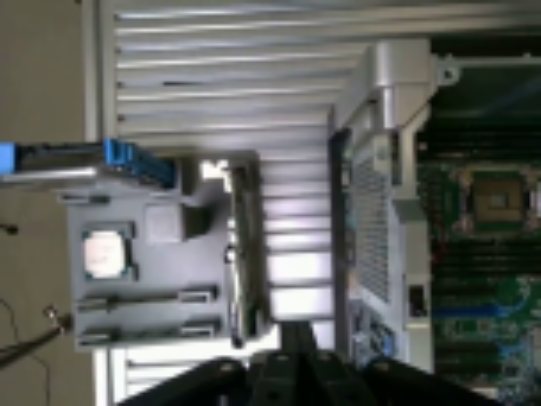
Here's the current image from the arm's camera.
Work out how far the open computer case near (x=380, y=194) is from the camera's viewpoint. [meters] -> 0.247
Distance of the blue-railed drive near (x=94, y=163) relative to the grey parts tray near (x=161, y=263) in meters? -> 0.171
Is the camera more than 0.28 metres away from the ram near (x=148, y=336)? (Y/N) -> Y
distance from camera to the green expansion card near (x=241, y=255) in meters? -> 0.297
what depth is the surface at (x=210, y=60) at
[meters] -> 0.386
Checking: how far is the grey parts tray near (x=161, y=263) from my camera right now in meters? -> 0.367
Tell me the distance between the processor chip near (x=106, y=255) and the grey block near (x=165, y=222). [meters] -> 0.163
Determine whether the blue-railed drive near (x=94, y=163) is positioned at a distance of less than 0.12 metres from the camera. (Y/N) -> N
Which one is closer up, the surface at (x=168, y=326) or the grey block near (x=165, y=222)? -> grey block near (x=165, y=222)
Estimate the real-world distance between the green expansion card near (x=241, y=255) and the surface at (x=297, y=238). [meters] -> 0.099
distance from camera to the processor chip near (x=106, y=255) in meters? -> 0.353
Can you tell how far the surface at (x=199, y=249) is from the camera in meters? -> 0.368
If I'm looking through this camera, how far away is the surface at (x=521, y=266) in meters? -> 0.355
